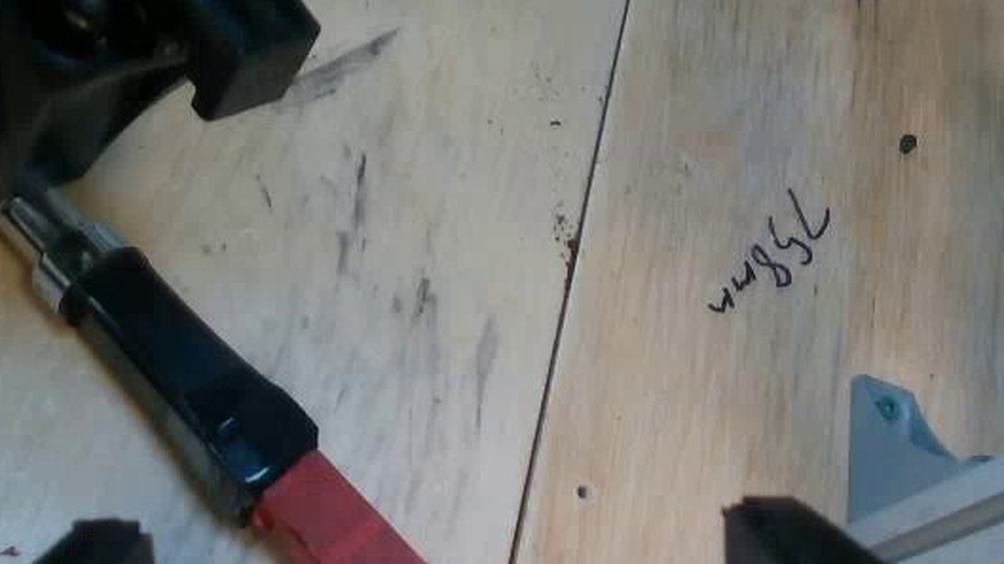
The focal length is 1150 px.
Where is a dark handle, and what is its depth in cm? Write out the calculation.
Position in the image: (238, 428)
Opposite edges: (79, 275), (279, 475)
Size in pixels = √((279 − 79)² + (475 − 275)²) = 283 px
Actual size ≈ 7.1 cm
Depth = focal length × actual size ÷ size in pixels = 1150 × 7.1 ÷ 283 = 28.9 cm
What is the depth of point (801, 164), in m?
0.41
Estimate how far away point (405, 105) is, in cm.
37.1
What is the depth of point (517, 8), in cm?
40.5
